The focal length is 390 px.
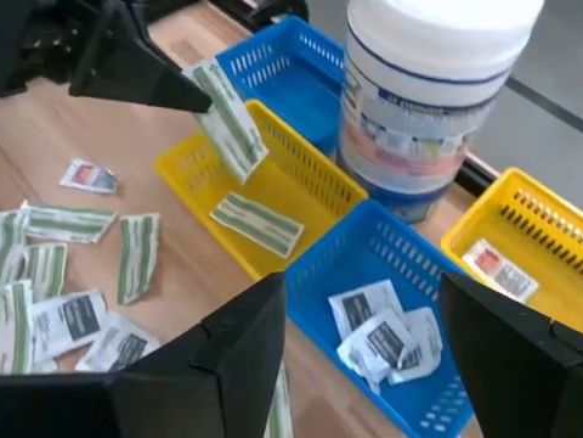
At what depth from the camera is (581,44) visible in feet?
6.074

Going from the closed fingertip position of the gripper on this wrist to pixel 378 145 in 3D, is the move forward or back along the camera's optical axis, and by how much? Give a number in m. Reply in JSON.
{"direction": "forward", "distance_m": 0.161}

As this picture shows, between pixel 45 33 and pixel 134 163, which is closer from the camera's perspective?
pixel 45 33

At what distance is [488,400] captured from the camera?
76mm

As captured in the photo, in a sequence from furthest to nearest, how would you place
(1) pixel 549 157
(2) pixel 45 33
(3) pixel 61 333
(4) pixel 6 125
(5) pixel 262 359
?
1. (1) pixel 549 157
2. (4) pixel 6 125
3. (3) pixel 61 333
4. (2) pixel 45 33
5. (5) pixel 262 359

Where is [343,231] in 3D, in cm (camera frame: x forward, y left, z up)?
(30.9, -4.2, -1.0)

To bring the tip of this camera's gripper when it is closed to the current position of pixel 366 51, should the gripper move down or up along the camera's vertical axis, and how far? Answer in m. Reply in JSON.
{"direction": "up", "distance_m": 0.115}

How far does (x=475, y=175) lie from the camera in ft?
1.221

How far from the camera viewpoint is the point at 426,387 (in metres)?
0.290

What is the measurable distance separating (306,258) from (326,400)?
0.356 ft

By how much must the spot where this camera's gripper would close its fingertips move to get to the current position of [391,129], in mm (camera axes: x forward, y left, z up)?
(142, -44, 76)

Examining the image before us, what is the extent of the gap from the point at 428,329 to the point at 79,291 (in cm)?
29.1

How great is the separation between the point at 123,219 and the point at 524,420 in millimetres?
370

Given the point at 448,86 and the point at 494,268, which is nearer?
the point at 448,86

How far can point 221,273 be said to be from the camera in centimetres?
35.0

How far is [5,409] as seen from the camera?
38mm

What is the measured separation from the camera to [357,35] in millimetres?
224

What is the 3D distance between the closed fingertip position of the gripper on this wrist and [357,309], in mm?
222

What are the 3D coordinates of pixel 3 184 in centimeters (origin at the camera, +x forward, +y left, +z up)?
(40.5, 27.6, 3.3)

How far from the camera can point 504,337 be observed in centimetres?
6.9

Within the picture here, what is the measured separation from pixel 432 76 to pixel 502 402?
179mm

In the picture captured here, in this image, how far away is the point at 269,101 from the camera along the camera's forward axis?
17.67 inches

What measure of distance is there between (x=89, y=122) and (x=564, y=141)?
1767 millimetres

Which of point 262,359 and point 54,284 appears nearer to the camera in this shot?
point 262,359

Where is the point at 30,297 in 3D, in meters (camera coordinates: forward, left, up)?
(0.340, 0.210, -0.064)

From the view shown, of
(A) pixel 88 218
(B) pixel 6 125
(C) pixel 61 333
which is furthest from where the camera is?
(B) pixel 6 125

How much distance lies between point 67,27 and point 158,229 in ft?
0.622
